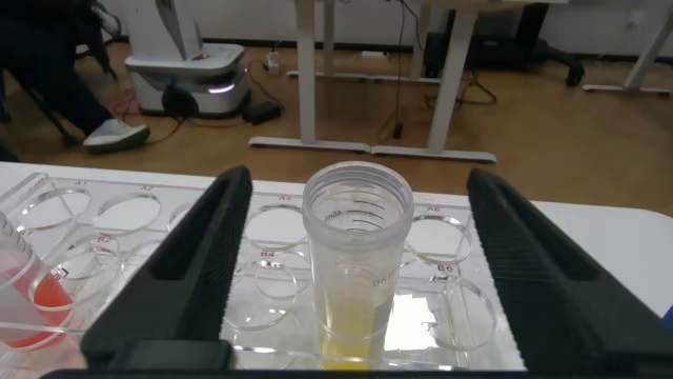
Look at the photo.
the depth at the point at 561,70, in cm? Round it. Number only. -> 260
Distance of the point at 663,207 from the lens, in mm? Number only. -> 1367
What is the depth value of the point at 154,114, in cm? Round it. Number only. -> 191
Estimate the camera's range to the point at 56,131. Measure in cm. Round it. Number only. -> 176
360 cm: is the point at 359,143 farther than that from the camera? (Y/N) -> N.
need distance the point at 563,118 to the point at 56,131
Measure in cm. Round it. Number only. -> 279
